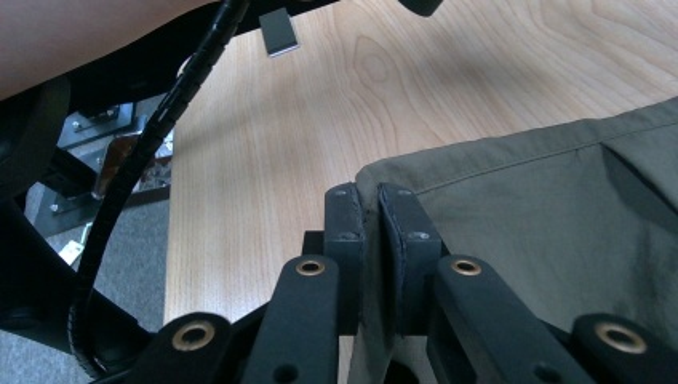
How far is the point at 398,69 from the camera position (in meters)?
0.197

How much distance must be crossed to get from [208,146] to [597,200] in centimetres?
18.9

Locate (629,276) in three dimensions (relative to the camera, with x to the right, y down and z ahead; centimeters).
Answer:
(8.5, 2.5, 10.1)

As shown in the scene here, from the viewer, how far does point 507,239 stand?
122 millimetres

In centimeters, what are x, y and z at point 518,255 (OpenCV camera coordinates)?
(6.0, 2.1, 11.6)

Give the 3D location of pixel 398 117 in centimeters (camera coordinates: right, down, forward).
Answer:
(3.1, -3.8, 17.9)

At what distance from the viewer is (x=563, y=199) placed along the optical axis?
0.421 ft

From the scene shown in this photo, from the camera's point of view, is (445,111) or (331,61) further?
(331,61)

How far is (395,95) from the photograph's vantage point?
18.7 centimetres

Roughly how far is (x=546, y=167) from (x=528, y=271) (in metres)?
0.051

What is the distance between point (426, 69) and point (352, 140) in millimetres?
59

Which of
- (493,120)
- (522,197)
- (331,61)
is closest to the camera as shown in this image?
(522,197)

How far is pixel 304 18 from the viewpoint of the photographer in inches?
9.70

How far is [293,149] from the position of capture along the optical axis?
0.185 m

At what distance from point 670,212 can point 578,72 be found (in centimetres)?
8.5

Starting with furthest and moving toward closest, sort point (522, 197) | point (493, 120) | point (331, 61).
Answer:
point (331, 61)
point (493, 120)
point (522, 197)

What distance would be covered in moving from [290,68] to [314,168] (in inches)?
3.32

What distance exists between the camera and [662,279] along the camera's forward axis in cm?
9.7

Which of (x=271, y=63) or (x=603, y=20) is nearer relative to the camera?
(x=603, y=20)

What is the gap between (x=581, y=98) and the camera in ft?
0.522

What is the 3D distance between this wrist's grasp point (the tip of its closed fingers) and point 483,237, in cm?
4.6

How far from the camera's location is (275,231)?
162mm

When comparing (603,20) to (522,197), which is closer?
(522,197)

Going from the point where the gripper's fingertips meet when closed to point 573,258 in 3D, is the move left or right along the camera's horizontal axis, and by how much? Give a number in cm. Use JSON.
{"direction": "right", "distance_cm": 6.6}

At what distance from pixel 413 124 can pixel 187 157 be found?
0.130m

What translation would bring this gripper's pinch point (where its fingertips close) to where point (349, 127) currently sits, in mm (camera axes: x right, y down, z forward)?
(-3, -40, 71)

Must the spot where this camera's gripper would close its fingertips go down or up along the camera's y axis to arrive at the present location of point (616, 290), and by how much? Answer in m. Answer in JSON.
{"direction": "down", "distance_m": 0.022}
